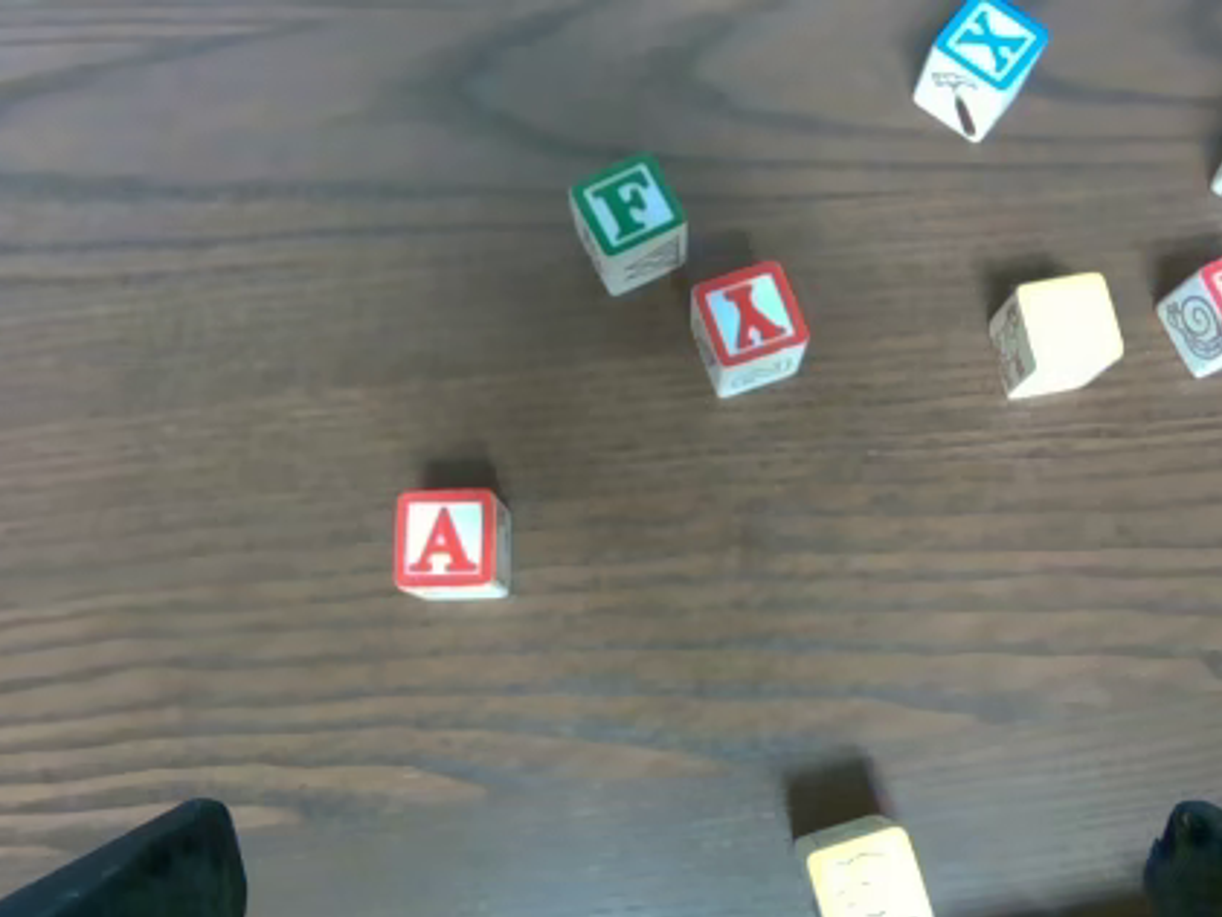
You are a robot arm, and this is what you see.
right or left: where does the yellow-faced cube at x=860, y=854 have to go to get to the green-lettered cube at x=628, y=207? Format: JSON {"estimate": "left"}
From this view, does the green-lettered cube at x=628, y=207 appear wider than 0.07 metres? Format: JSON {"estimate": false}
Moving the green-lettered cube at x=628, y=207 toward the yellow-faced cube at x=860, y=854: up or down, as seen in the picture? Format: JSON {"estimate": "down"}
